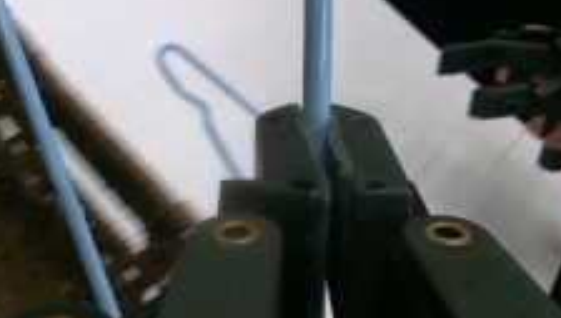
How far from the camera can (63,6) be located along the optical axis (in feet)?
1.445

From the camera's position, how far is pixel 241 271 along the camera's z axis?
0.071m

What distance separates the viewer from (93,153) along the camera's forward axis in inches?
9.61

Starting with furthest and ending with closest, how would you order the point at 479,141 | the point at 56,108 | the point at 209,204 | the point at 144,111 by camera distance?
1. the point at 479,141
2. the point at 144,111
3. the point at 209,204
4. the point at 56,108

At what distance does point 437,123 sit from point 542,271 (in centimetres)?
18.0

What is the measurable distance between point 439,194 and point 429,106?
0.125 metres

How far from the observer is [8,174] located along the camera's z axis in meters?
0.291

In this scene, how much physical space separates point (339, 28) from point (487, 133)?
0.203m

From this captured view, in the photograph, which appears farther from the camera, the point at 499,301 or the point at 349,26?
the point at 349,26

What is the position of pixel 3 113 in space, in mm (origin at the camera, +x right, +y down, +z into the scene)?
(-141, -23, 277)

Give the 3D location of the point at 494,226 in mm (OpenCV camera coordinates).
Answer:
(203, 65, 515)

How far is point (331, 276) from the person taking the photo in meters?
0.095

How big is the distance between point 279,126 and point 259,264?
4.5 centimetres

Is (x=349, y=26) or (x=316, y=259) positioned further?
(x=349, y=26)

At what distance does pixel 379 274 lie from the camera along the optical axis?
0.088 meters

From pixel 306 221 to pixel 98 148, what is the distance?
17.4cm

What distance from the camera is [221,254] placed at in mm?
75

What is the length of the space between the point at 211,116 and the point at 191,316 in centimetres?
38.1

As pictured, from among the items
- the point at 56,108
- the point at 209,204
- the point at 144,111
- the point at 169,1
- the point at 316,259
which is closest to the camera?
the point at 316,259

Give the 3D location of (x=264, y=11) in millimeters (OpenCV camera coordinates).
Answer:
(-17, -150, 568)

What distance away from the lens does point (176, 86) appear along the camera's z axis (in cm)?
44.0

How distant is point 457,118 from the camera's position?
604mm

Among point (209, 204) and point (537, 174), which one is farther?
point (537, 174)
